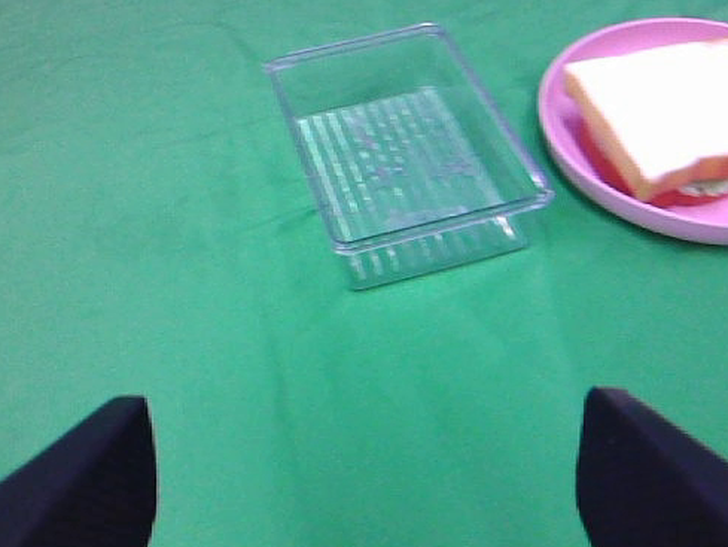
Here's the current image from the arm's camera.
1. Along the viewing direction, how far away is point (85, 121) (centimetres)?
55.9 cm.
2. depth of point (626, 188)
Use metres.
0.468 m.
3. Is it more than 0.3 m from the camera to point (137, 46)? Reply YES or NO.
YES.
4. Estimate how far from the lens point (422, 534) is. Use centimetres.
35.5 cm.
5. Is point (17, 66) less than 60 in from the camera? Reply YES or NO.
YES.
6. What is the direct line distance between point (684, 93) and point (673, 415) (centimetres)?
21.2 cm.
